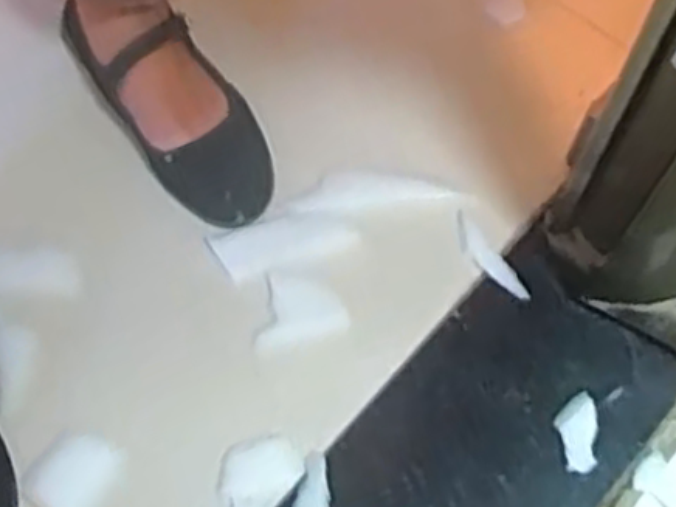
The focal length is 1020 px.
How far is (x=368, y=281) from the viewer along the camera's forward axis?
790 millimetres

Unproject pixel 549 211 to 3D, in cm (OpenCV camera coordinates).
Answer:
(16.7, -3.3, 80.7)

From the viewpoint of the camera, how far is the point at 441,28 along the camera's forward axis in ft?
2.925

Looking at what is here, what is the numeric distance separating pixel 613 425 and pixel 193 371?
0.314 meters

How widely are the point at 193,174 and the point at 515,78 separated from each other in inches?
11.59

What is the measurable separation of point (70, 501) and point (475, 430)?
297 millimetres

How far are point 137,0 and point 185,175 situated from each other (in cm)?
13.3

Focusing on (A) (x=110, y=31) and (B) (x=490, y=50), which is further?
(B) (x=490, y=50)

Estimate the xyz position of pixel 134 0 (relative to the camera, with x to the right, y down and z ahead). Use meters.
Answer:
(-0.142, -0.176, 0.728)

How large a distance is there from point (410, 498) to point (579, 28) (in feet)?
1.419

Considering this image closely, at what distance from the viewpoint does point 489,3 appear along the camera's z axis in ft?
2.863

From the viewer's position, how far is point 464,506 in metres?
0.723

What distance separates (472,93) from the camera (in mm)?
882

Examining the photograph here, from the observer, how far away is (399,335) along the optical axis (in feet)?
2.548

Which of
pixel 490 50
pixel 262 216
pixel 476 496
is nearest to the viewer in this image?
pixel 476 496

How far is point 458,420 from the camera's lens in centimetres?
75.1

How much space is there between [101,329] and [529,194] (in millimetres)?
364

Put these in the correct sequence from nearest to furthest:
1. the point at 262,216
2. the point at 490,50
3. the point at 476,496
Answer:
the point at 476,496 < the point at 262,216 < the point at 490,50

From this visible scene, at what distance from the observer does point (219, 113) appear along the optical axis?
816 mm

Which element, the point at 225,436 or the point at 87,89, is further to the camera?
the point at 87,89

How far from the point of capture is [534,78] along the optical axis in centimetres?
88.6

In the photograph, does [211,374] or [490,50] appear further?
[490,50]

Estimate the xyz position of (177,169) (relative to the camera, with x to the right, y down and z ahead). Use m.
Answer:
(-0.123, -0.064, 0.793)
